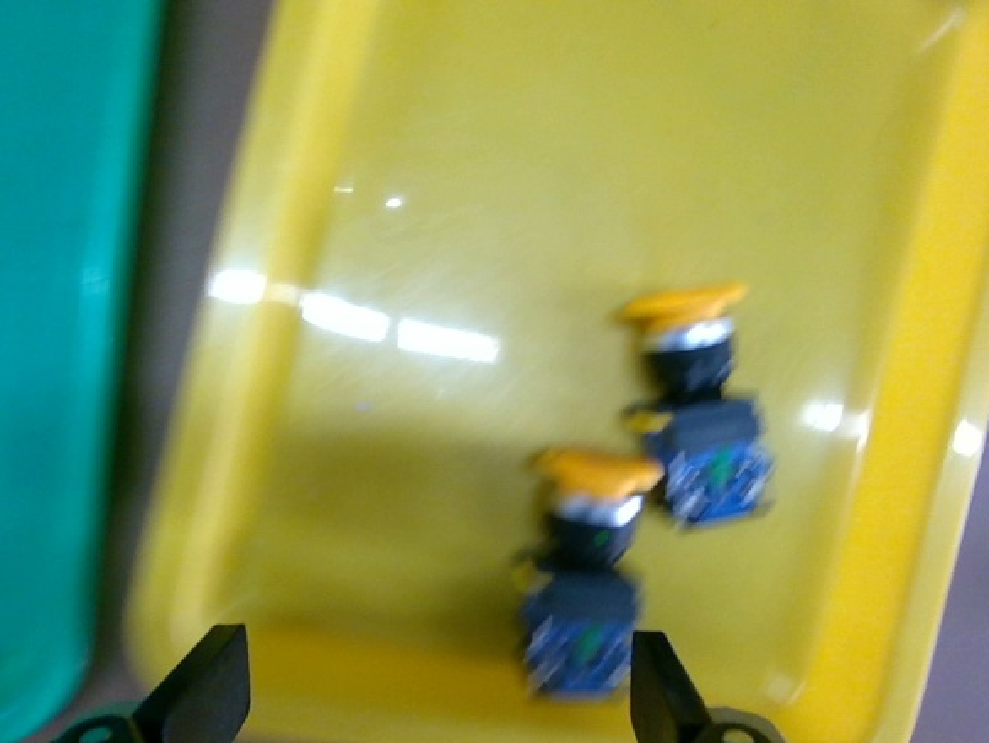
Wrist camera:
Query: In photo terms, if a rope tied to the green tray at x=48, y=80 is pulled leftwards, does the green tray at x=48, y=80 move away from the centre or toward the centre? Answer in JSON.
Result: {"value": "away from the centre"}
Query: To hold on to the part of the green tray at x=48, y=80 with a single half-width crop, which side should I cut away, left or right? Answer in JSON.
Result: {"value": "right"}
